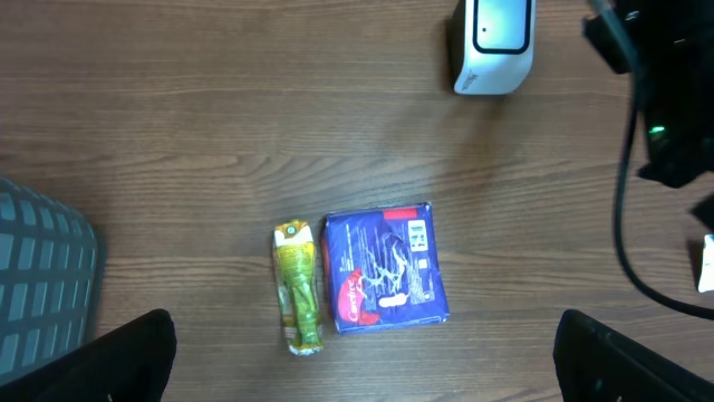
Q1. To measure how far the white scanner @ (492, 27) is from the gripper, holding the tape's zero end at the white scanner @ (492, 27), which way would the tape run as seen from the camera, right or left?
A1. left

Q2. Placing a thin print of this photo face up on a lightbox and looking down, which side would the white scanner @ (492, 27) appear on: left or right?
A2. right

